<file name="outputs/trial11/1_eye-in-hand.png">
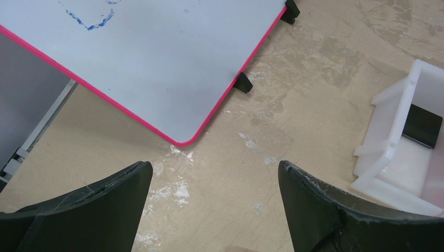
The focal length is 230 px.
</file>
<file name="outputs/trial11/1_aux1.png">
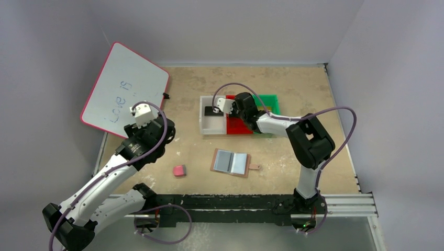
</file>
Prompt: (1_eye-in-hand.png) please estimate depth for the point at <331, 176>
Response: approx. 329 mm

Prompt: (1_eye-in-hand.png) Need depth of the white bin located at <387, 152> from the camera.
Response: approx. 258 mm

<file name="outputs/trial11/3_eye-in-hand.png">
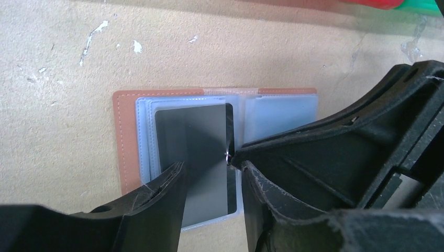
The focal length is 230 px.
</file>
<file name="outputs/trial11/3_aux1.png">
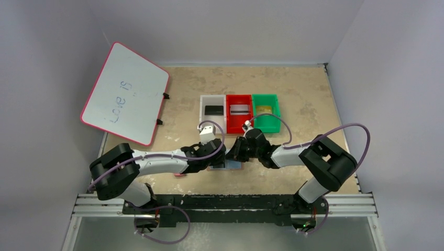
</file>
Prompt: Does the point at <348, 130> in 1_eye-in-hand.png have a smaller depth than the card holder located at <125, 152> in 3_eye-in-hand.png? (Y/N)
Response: N

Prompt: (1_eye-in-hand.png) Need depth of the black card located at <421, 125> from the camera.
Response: approx. 341 mm

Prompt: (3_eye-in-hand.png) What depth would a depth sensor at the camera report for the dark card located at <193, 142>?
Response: approx. 159 mm

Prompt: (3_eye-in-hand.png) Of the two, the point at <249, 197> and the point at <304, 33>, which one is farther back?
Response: the point at <304, 33>

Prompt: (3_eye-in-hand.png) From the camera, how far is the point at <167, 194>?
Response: approx. 93 mm

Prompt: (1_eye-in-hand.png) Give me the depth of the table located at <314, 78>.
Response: approx. 364 mm

